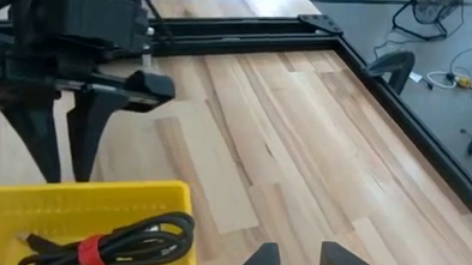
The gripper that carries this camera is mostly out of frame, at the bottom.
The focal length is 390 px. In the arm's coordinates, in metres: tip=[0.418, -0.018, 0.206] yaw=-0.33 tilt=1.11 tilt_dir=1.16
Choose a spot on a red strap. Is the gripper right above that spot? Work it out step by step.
Red strap: pixel (89, 254)
Where the gripper would land: below the image
Offset right in the image ≈ -0.107 m
Offset up in the image ≈ 0.083 m
Image right, in the arm's axes = (cos(yaw), sin(yaw)) = (cos(-0.33), sin(-0.33)) = (0.946, -0.324)
Image up, in the arm's axes = (-sin(yaw), cos(yaw)) = (0.324, 0.946)
Move = offset right × image right + offset up × image up = -0.107 × (0.946, -0.324) + 0.083 × (0.324, 0.946) = (-0.074, 0.113) m
Target = tip + move = (0.418, -0.018) + (-0.074, 0.113) = (0.344, 0.095) m
Distance to move = √((-0.074)² + 0.113²) = 0.135 m
Lined up (within 0.02 m)? 0.135 ≥ 0.02, so no
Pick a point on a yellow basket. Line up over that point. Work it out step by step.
Yellow basket: pixel (67, 211)
Where the gripper would land: below the image
Offset right in the image ≈ -0.142 m
Offset up in the image ≈ 0.134 m
Image right, in the arm's axes = (cos(yaw), sin(yaw)) = (cos(-0.33), sin(-0.33)) = (0.946, -0.324)
Image up, in the arm's axes = (-sin(yaw), cos(yaw)) = (0.324, 0.946)
Move = offset right × image right + offset up × image up = -0.142 × (0.946, -0.324) + 0.134 × (0.324, 0.946) = (-0.091, 0.173) m
Target = tip + move = (0.418, -0.018) + (-0.091, 0.173) = (0.327, 0.155) m
Distance to move = √((-0.091)² + 0.173²) = 0.195 m
Lined up to begin with (within 0.02 m)? 0.195 ≥ 0.02, so no
